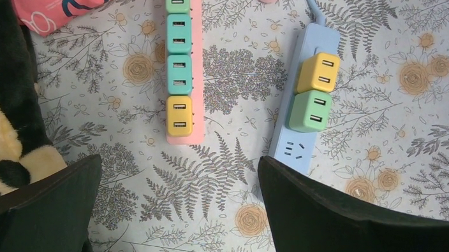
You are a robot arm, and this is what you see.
### Left or right: which direction should I push the yellow plug at <319, 72> to widen its gap from the photo's centre line?
Right

### To make the centring error on the blue power strip worse, should the camera be rotated right or left?
Left

### The blue power strip should sit in the middle of the final image. Trimming is not allowed, only adding canvas: which side, right or left?
Right

### Which side of the image centre has room free of the teal plug at <311, 106>, right or left?
Left

### If the photo is trimmed a little at a time from the bottom, which of the blue power strip or the yellow plug at <319, 72> gets cut off first?
The blue power strip

